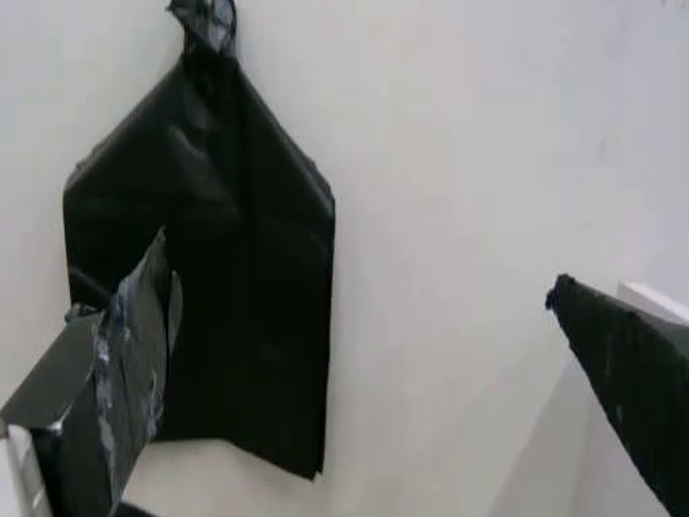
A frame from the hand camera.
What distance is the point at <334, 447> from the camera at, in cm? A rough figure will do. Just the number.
58
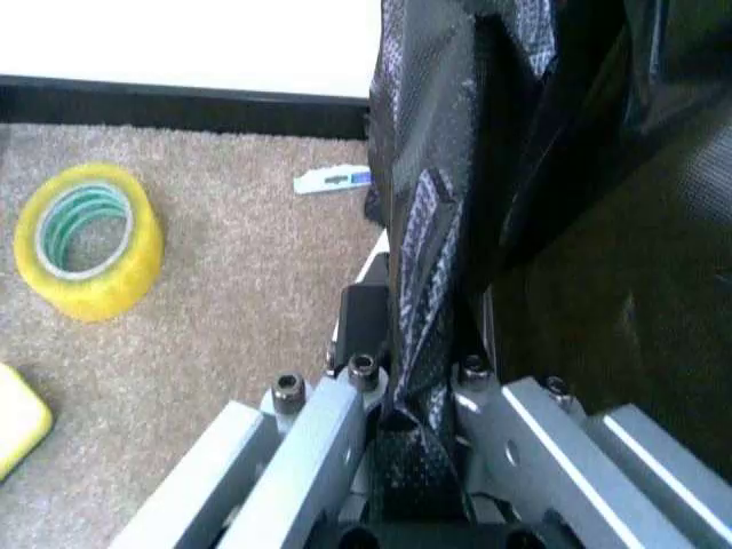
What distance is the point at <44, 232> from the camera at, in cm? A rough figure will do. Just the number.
36
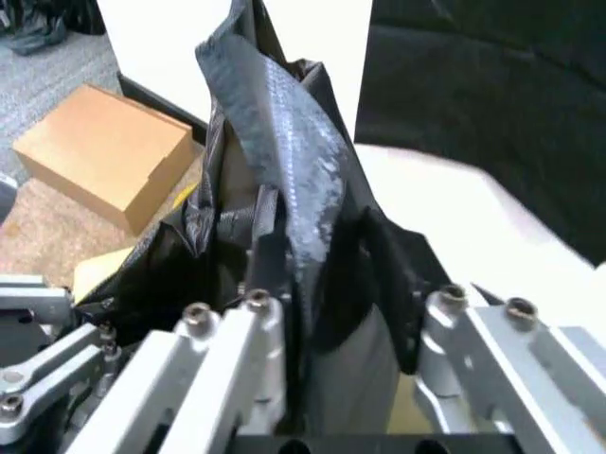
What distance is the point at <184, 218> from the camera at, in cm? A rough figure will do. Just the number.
18
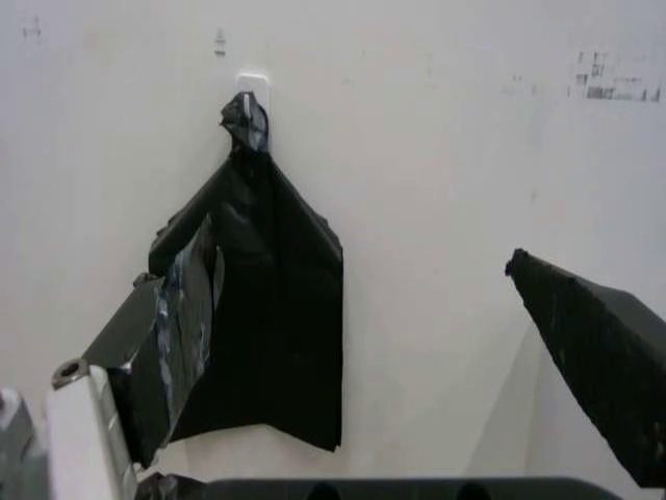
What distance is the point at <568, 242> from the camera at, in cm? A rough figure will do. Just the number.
55
